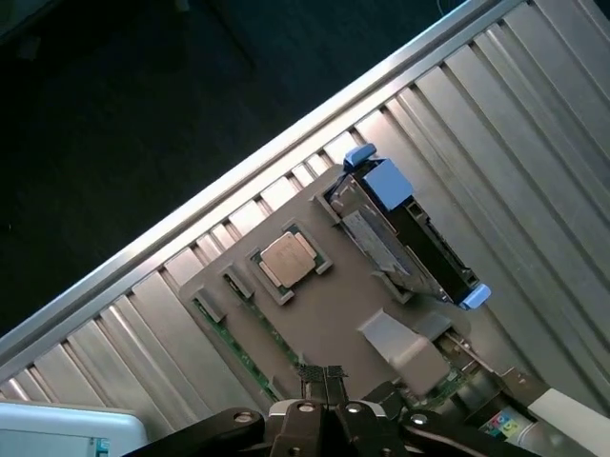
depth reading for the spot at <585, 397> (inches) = 15.1
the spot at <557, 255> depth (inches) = 15.4
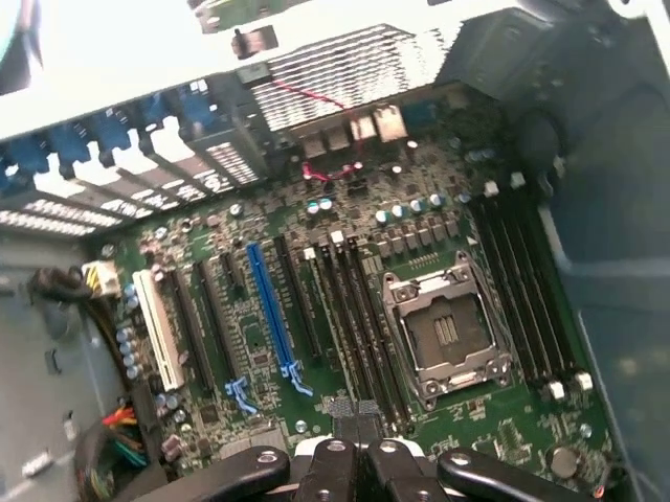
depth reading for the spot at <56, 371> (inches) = 9.6
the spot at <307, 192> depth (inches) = 12.1
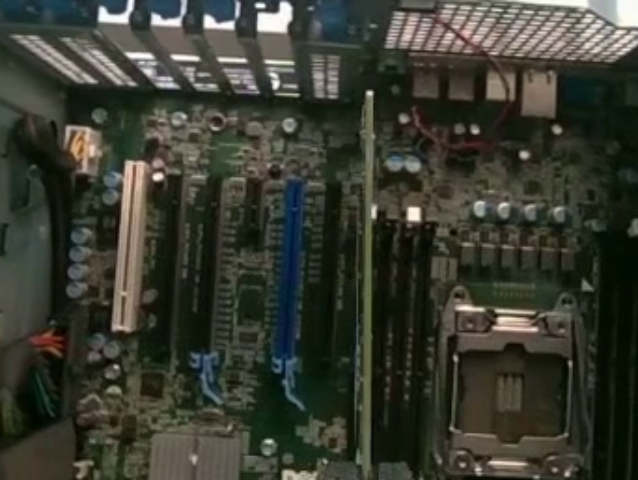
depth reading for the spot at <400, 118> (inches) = 14.6
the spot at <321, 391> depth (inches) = 15.0
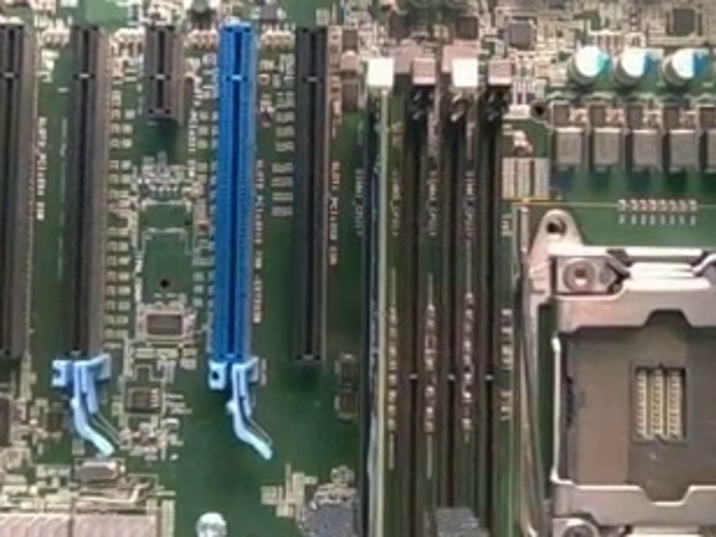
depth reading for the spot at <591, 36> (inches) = 10.0
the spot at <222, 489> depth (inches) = 10.0
